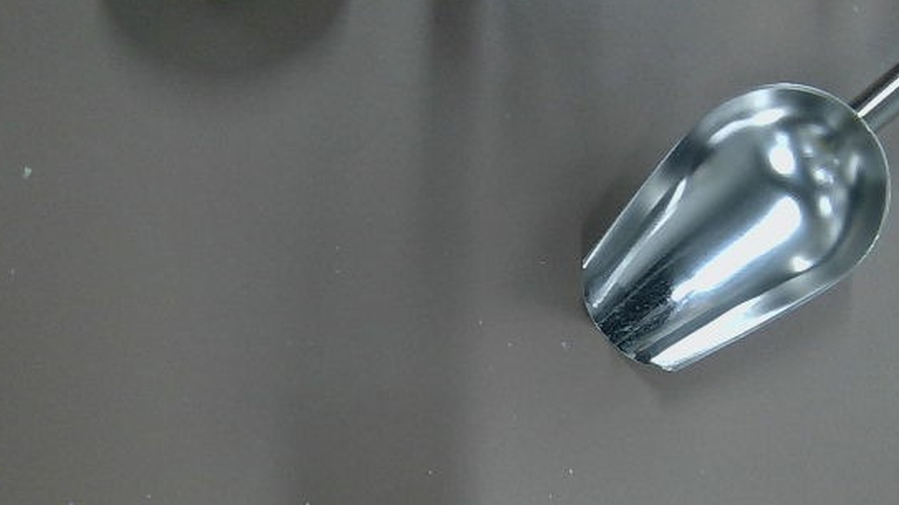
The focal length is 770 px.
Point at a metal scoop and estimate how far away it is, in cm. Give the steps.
Location: (760, 211)
Opposite edges: (755, 90), (883, 217)
Size in pixels = sqrt((883 - 755)^2 + (217 - 90)^2) = 180 px
Actual size: about 8.3 cm
Depth = focal length * actual size / size in pixels = 770 * 8.3 / 180 = 35.5 cm
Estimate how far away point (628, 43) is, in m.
0.396
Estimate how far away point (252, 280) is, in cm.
39.6
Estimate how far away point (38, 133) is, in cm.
40.4
